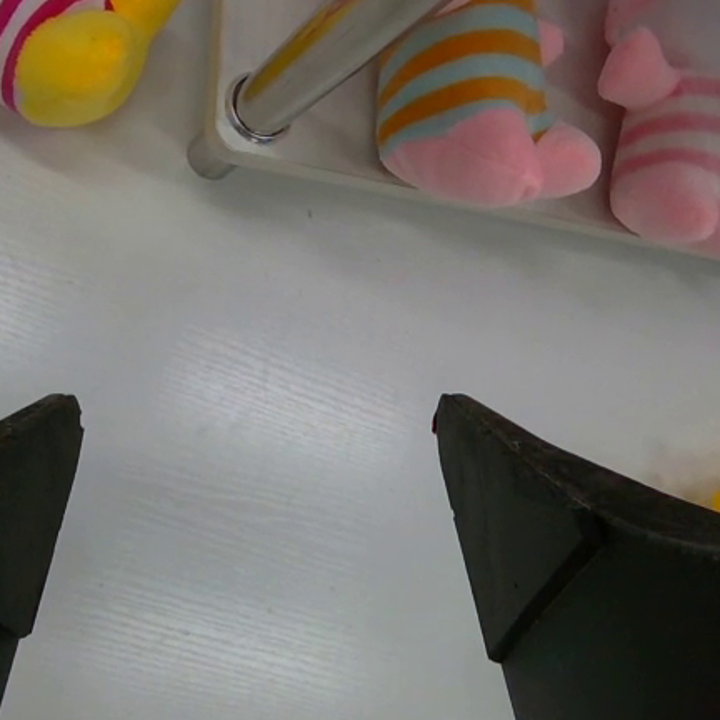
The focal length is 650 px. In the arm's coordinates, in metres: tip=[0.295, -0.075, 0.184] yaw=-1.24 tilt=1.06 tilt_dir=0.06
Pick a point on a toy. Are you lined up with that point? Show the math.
Toy: at (47, 14)
Going straight down, the gripper lands at: (112, 407)
Error right in the picture ≈ -0.041 m
Error up in the picture ≈ 0.144 m
Picture right, in the arm's axes = (cos(yaw), sin(yaw)) = (cos(-1.24), sin(-1.24)) = (0.325, -0.946)
Picture up, in the arm's axes = (-sin(yaw), cos(yaw)) = (0.946, 0.325)
Move = error right · picture right + error up · picture up = -0.041 · (0.325, -0.946) + 0.144 · (0.946, 0.325) = (0.123, 0.086) m
Target = tip + move = (0.295, -0.075) + (0.123, 0.086) = (0.418, 0.011) m
Distance to move = √(0.123² + 0.086²) = 0.150 m
Lined up (within 0.02 m)? 0.150 ≥ 0.02, so no
